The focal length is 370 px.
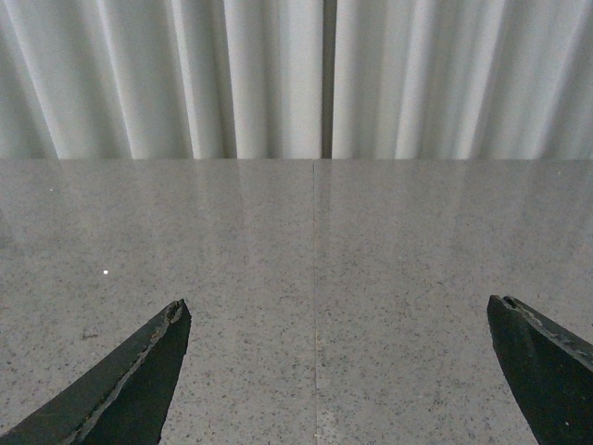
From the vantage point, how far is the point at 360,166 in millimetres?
654

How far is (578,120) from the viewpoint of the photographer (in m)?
0.67

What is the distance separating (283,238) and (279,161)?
0.26 metres

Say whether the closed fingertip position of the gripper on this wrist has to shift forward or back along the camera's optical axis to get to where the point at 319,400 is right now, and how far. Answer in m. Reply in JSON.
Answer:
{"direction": "forward", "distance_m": 0.161}

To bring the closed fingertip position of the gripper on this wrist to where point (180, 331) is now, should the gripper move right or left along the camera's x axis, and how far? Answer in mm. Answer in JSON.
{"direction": "left", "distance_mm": 38}

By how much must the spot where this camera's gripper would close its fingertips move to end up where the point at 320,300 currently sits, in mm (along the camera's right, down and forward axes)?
(14, 48, 250)

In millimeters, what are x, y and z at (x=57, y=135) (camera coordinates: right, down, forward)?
(-440, -168, 672)

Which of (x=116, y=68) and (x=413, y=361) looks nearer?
(x=413, y=361)

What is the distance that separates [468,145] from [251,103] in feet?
1.32

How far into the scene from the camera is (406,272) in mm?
390

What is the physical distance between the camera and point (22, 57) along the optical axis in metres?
0.62

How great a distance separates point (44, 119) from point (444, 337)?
75.8 cm

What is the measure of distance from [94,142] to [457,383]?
0.73 metres

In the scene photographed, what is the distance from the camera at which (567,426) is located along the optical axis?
7.5 centimetres

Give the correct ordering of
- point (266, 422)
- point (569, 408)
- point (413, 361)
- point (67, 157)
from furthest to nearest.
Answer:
point (67, 157), point (413, 361), point (266, 422), point (569, 408)

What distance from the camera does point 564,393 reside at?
0.245 ft

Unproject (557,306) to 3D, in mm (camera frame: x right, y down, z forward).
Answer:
(247, 76, 346)

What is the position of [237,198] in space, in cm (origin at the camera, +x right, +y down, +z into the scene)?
(-8.6, -4.1, 53.8)

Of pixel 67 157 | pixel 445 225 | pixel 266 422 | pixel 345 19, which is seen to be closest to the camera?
pixel 266 422

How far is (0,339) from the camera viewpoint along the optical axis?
1.002 ft

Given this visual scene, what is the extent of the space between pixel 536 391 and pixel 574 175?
70.7cm

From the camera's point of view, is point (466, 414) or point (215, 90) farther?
point (215, 90)

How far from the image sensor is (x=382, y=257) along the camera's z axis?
41.3 centimetres

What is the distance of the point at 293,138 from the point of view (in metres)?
0.70

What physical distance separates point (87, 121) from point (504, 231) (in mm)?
720

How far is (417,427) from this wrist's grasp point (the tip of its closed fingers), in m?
0.20
